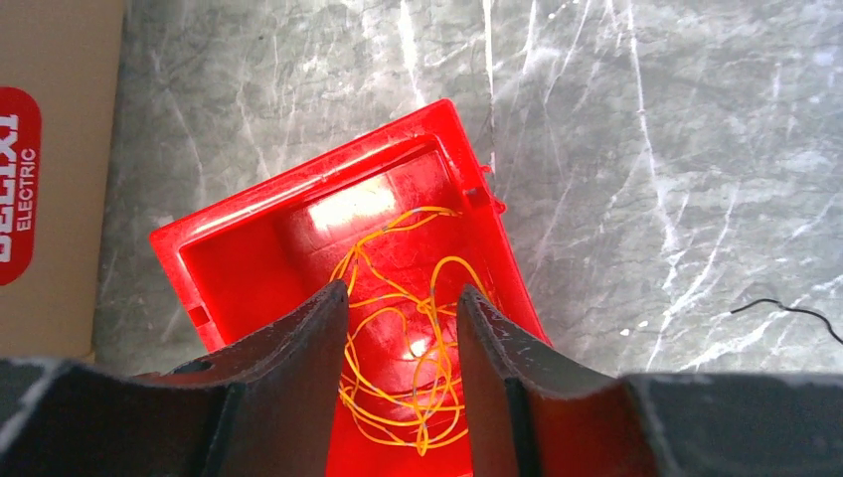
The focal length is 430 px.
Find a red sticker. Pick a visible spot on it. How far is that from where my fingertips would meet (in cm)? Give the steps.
Where the fingertips would meet: at (402, 291), depth ≈ 14.9 cm
Red sticker: at (25, 178), depth ≈ 17.2 cm
Ahead = object depth − fingertip depth = 17.2 − 14.9 = 2.3 cm
Right of the fingertips ≈ -15.4 cm
Down from the fingertips ≈ -4.3 cm
Straight-line distance = √(ahead² + right² + down²) = √(2.3² + (-15.4)² + (-4.3)²) = 16.2 cm
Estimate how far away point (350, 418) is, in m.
0.23
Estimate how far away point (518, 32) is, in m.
0.21
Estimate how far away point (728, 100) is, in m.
0.21
